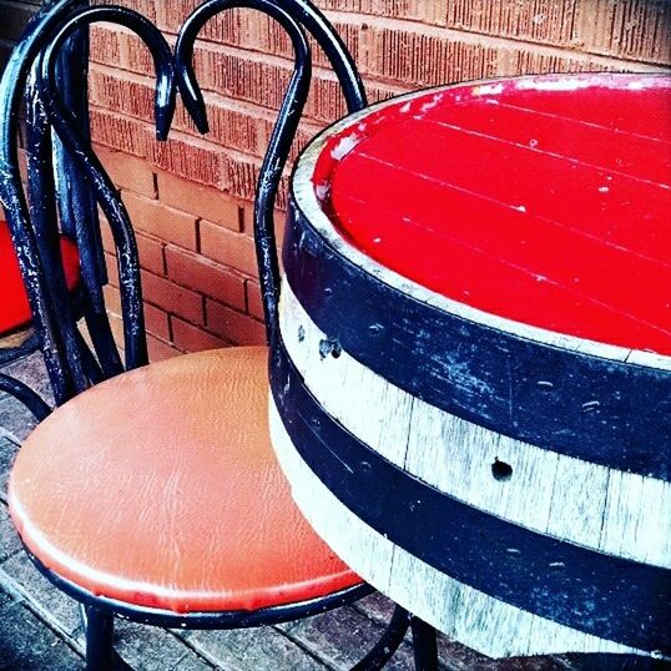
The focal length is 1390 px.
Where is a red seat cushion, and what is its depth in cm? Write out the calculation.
Location: (172, 492)
Edge pixels: (25, 442), (359, 579)
Size in the image = sqrt((359 - 25)^2 + (579 - 442)^2) = 361 px
True size: about 36.0 cm
Distance = focal length * true size / size in the image = 1390 * 36.0 / 361 = 138.6 cm
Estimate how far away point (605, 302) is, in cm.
100.9
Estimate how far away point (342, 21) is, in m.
1.777
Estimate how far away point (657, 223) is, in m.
1.094
